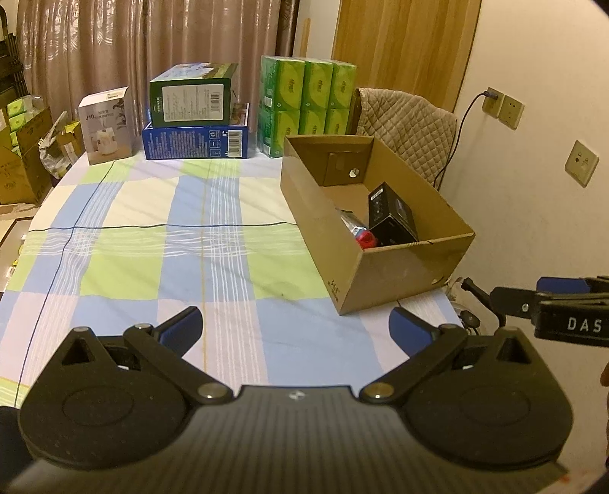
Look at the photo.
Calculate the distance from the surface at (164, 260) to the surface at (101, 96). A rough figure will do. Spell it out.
fifty-two centimetres
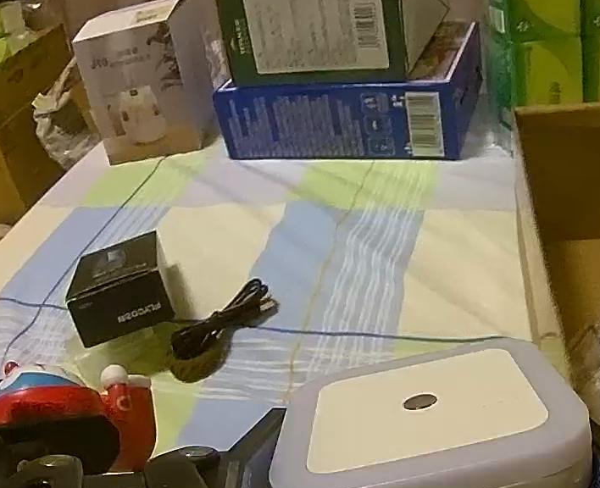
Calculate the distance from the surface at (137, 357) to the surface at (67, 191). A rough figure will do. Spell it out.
thirty-seven centimetres
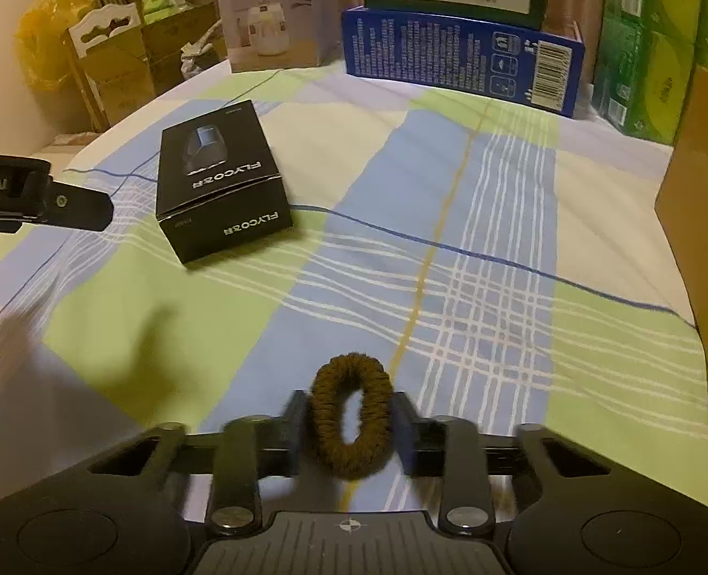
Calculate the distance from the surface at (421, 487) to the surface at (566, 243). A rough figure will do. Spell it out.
eighteen centimetres
